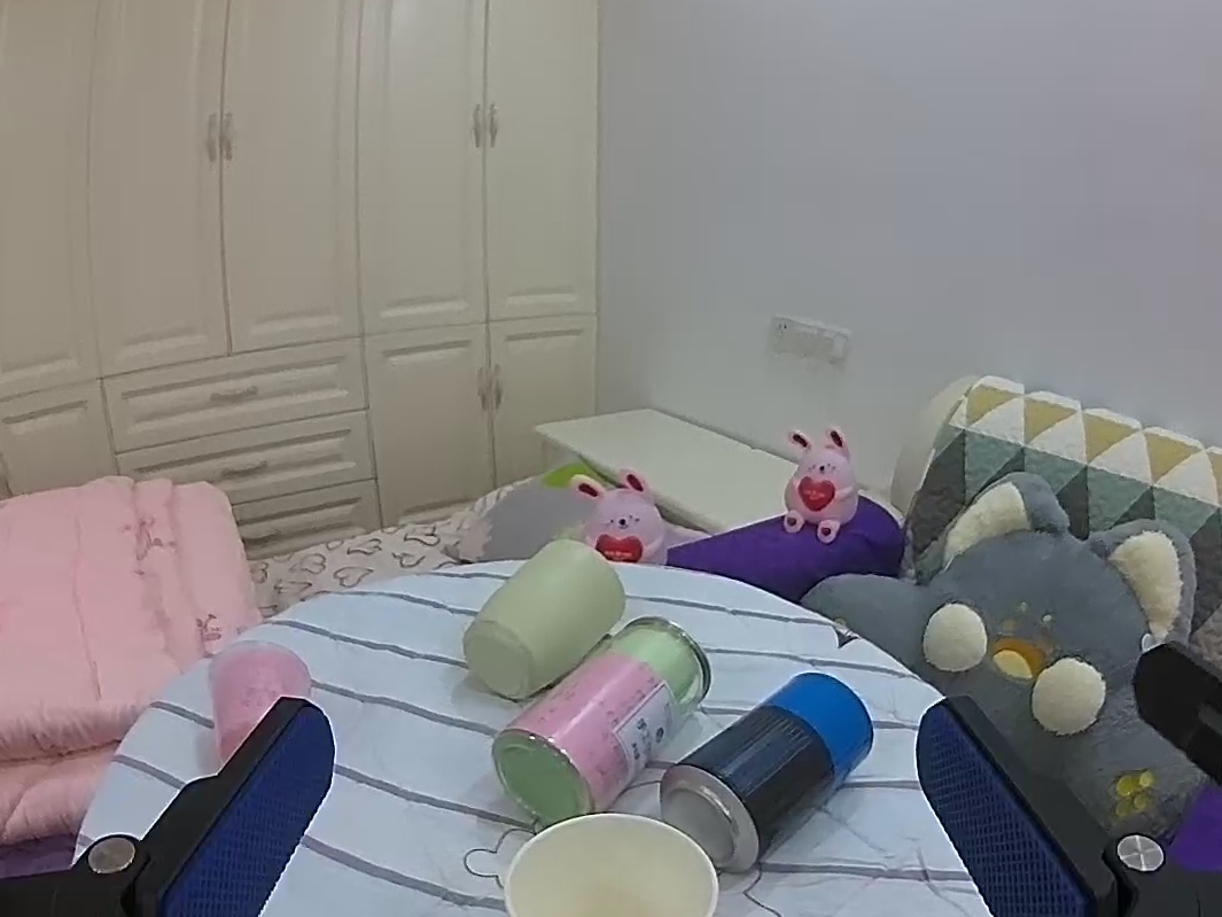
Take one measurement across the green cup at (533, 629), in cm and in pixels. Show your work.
Actual span ≈ 12.3 cm
Opposite edges: (479, 684), (604, 559)
Span in the image = sqrt((604 - 479)^2 + (684 - 559)^2) = 177 px
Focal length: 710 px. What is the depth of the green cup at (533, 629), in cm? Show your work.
Depth = focal length * actual span / span in the image = 710 * 12.3 / 177 = 49.3 cm
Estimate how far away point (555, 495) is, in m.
1.507
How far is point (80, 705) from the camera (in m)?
0.649
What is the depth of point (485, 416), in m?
2.229
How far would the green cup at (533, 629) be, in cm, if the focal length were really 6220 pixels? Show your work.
Depth = focal length * actual span / span in the image = 6220 * 12.3 / 177 = 432.2 cm
